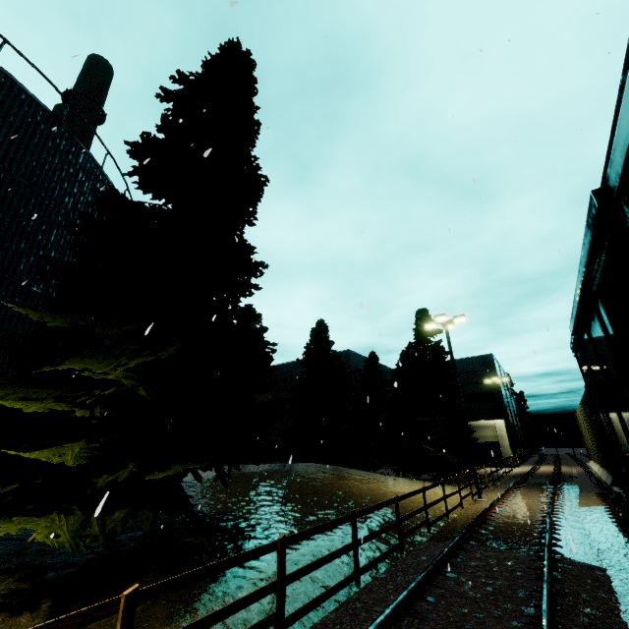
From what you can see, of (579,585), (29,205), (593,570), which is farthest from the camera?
(29,205)

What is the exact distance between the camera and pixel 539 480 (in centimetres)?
2355

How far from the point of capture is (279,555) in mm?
5246

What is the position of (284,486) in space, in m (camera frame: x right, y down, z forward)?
(-1.42, 8.12, 14.88)

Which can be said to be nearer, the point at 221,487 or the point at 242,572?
the point at 242,572

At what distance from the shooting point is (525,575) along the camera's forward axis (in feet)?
22.3

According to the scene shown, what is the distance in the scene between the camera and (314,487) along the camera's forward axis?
49.5 feet

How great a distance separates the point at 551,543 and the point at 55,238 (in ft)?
58.6

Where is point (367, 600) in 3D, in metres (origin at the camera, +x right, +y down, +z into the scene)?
(1.01, 5.46, 6.02)

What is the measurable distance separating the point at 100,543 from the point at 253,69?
50.3 ft

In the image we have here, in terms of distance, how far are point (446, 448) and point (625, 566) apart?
18.1 metres

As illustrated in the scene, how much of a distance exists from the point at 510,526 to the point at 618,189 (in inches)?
491

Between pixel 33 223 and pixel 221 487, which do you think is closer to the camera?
pixel 33 223

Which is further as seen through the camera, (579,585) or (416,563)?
(416,563)

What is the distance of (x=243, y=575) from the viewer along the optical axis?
19.7 ft

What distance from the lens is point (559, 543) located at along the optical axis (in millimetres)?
8891

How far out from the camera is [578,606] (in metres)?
5.48

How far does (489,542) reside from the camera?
9203 millimetres

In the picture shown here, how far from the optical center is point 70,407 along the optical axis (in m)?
6.24

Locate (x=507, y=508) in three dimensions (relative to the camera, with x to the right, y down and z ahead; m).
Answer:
(8.44, 8.48, 13.74)

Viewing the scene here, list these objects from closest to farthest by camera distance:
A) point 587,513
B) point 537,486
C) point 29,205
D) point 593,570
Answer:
point 593,570, point 29,205, point 587,513, point 537,486

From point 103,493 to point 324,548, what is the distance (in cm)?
505

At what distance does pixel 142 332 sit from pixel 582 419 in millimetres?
18237
